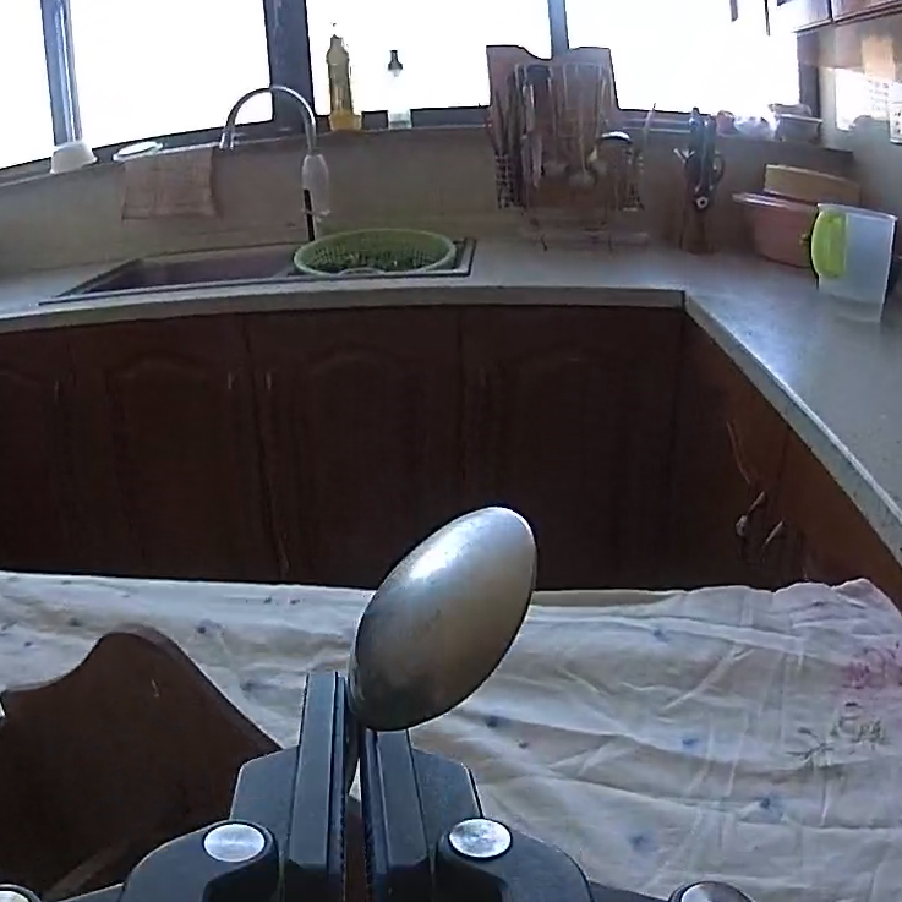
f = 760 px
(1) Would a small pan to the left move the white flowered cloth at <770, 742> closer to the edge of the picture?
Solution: Yes.
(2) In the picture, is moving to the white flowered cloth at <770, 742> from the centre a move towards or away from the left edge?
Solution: Away from.
